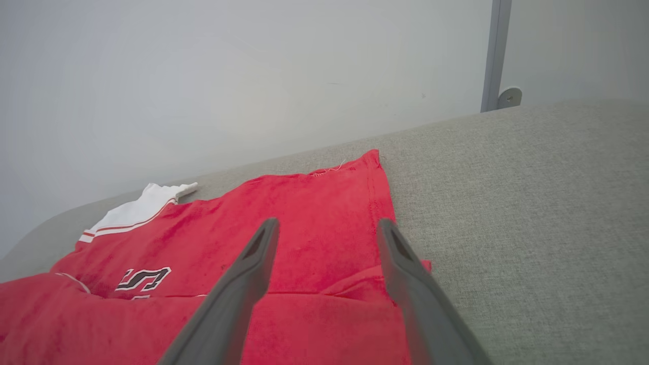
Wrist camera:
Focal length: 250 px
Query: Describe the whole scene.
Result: A red garment with a white part and a dark printed mark lies spread on a grey surface. Two dark gripper fingers reach in from the bottom of the view. Behind the surface is a plain pale wall or panel with a metal post near the upper right.
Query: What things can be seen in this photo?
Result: Red garment, grey surface, metal post, pale wall, gripper fingers
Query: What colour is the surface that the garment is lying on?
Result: The surface is grey.
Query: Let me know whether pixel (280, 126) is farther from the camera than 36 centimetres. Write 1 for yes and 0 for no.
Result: 1
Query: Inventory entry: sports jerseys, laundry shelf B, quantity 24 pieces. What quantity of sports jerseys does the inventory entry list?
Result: The entry lists 24 pieces.
